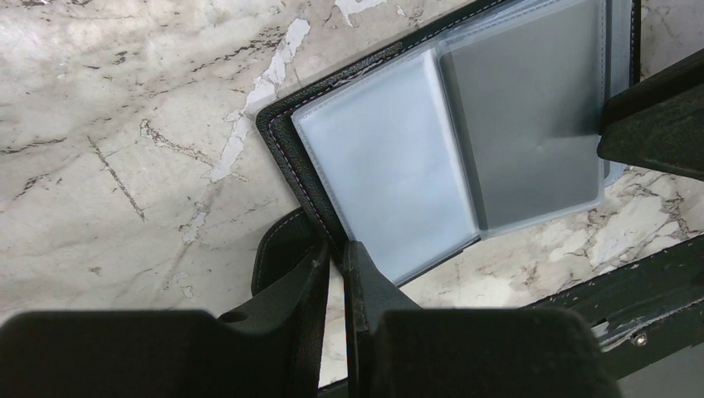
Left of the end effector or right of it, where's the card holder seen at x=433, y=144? The card holder seen at x=433, y=144 lies to the gripper's right.
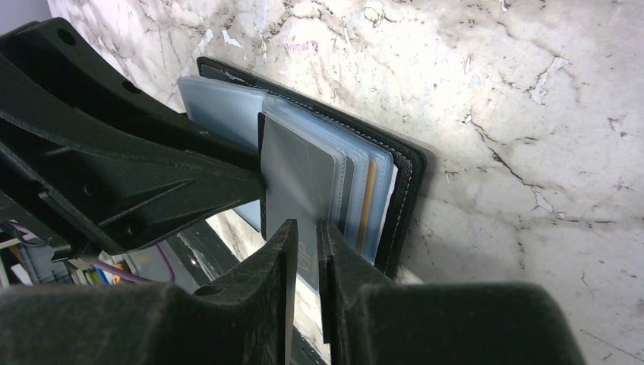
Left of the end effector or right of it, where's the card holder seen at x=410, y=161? The card holder seen at x=410, y=161 lies to the gripper's right.
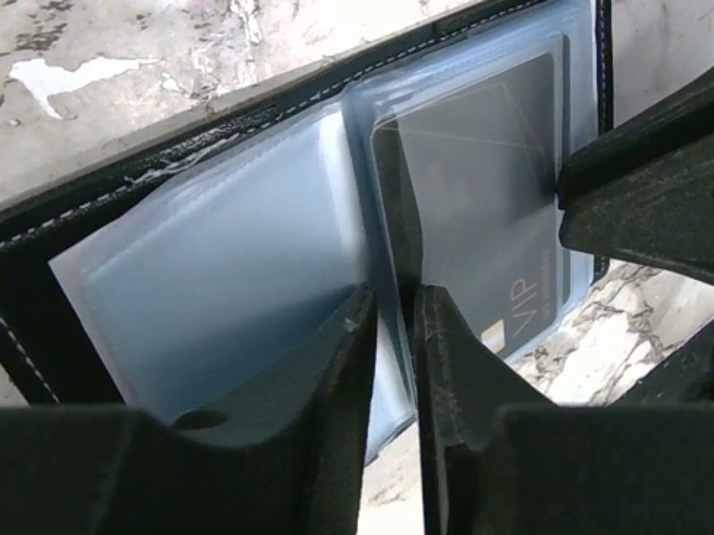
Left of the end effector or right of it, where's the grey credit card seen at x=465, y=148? The grey credit card seen at x=465, y=148 lies to the gripper's right.
